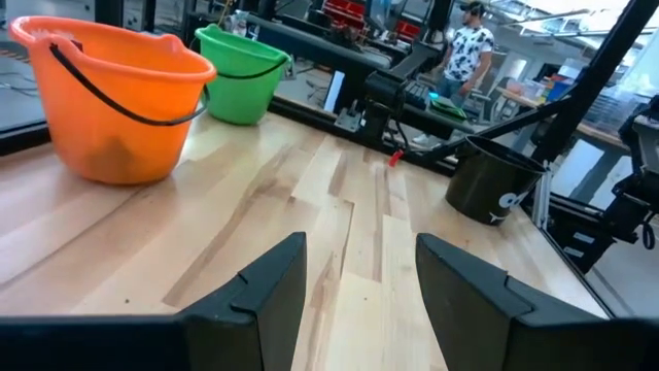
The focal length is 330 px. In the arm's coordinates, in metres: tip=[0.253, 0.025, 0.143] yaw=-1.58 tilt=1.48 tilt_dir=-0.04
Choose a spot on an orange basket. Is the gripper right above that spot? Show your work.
Orange basket: pixel (113, 98)
Where the gripper would land: below the picture
Error right in the picture ≈ -0.188 m
Error up in the picture ≈ 0.189 m
Picture right, in the arm's axes = (cos(yaw), sin(yaw)) = (cos(-1.58), sin(-1.58)) = (-0.009, -1.000)
Picture up, in the arm's axes = (-sin(yaw), cos(yaw)) = (1.000, -0.009)
Move = error right · picture right + error up · picture up = -0.188 · (-0.009, -1.000) + 0.189 · (1.000, -0.009) = (0.191, 0.186) m
Goal = tip + move = (0.253, 0.025) + (0.191, 0.186) = (0.444, 0.211) m
Distance to move = √(0.191² + 0.186²) = 0.267 m
Lined up (within 0.02 m)? 0.267 ≥ 0.02, so no
